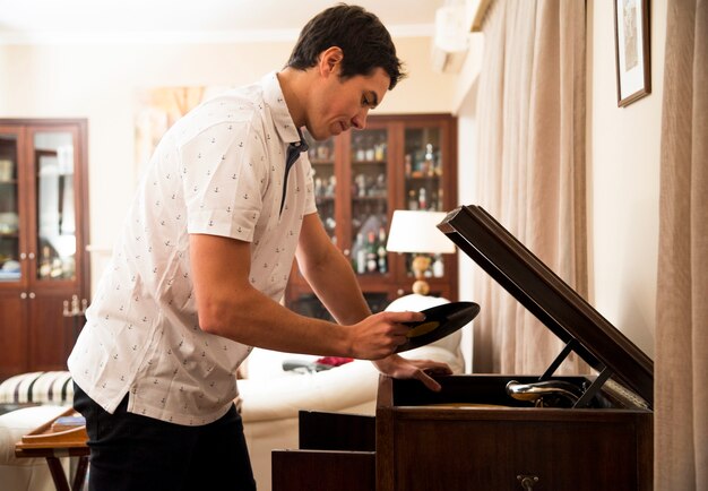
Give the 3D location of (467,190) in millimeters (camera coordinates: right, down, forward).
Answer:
(845, -408, 5453)

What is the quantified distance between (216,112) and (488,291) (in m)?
2.28

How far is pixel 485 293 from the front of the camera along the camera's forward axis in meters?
3.37

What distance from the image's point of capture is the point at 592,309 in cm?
115

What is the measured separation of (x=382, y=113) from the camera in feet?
19.6

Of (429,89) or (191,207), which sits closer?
(191,207)

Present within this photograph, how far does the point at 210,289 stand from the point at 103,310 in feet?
1.06

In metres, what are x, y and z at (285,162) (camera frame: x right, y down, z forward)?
(-0.13, -0.15, 1.36)

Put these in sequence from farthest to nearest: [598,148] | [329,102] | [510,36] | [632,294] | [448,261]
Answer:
[448,261] → [510,36] → [598,148] → [632,294] → [329,102]

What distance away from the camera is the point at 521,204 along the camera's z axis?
8.14ft

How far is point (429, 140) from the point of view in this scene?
235 inches

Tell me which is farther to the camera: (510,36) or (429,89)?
(429,89)

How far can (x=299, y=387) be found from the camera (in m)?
2.82

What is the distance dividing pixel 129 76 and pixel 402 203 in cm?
252

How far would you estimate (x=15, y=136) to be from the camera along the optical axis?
603cm

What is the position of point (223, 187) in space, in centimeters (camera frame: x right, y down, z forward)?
(-21, -9, 116)

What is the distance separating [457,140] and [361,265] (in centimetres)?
127

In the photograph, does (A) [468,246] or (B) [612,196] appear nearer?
(A) [468,246]

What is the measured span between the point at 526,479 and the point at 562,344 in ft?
3.70

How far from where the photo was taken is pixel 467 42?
15.1 ft

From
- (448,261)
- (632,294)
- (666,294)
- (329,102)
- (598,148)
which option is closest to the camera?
(666,294)

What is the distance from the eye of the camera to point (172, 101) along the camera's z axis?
19.8 feet

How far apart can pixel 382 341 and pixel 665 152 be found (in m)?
0.51
